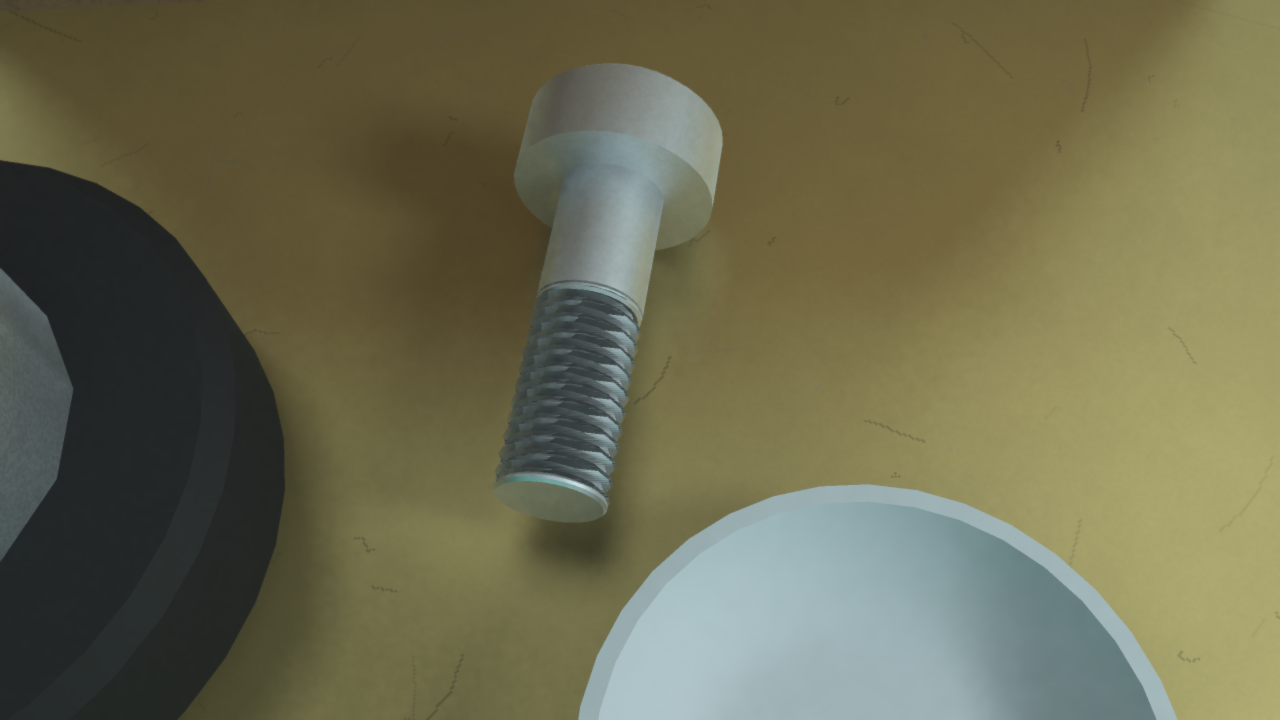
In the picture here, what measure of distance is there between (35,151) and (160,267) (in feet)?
0.27

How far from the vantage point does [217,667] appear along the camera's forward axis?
19.3 centimetres

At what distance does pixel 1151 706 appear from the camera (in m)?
0.17

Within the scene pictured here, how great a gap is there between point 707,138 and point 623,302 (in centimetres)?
3.7

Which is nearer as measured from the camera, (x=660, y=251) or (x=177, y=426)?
(x=177, y=426)

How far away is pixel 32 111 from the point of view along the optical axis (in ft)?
0.83

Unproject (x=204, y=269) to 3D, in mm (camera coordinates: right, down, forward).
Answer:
(-89, -18, 234)

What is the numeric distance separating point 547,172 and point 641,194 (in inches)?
0.75

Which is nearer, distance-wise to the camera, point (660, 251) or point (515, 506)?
point (515, 506)

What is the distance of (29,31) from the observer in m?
0.27

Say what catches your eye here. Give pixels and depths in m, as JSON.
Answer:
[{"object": "bolt", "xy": [597, 268], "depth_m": 0.199}]

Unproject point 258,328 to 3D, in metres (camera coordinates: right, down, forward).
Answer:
(-0.076, -0.006, 0.228)

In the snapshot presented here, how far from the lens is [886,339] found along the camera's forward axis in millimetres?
223

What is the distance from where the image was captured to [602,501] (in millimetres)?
186

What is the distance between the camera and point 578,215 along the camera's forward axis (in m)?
0.20

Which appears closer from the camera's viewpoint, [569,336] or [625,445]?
[569,336]

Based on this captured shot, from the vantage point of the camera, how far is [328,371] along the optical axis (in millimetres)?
223

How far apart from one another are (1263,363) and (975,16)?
0.10 meters
